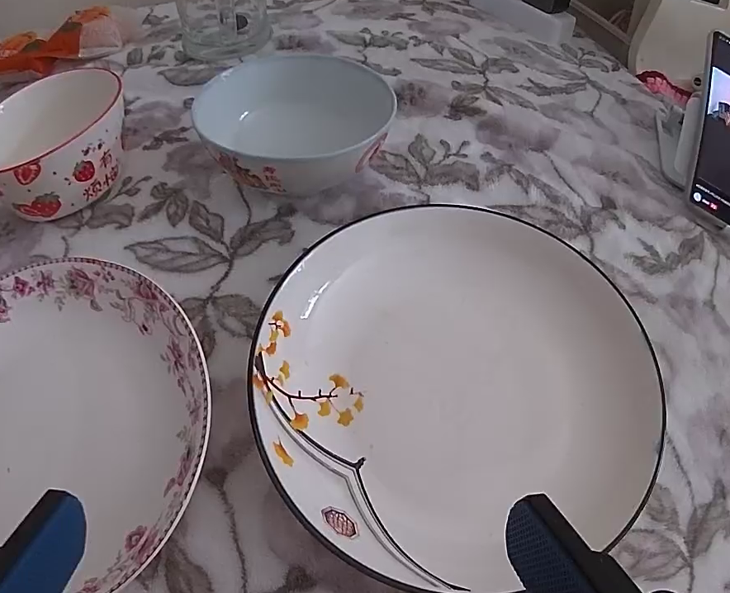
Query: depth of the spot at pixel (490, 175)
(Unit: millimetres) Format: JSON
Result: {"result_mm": 310}
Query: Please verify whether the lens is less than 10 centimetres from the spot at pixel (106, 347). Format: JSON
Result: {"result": false}
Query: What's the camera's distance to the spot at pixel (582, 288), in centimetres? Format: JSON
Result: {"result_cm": 24.0}
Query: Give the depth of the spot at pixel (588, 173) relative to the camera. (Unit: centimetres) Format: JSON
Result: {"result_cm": 32.4}
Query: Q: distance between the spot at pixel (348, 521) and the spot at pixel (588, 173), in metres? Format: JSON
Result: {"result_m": 0.278}
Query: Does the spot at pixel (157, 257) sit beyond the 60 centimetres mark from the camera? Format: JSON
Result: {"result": false}
